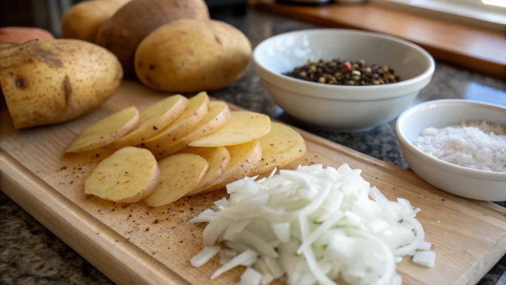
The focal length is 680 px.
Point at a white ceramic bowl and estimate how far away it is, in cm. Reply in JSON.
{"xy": [341, 97], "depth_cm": 50.5}
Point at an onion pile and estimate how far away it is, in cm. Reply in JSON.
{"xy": [312, 230], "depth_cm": 39.3}
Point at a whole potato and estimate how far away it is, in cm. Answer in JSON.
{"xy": [192, 56], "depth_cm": 57.8}
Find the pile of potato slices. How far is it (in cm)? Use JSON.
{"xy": [183, 148], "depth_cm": 48.2}
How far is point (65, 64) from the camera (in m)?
0.521
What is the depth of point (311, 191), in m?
0.401
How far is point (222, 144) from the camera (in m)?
0.462
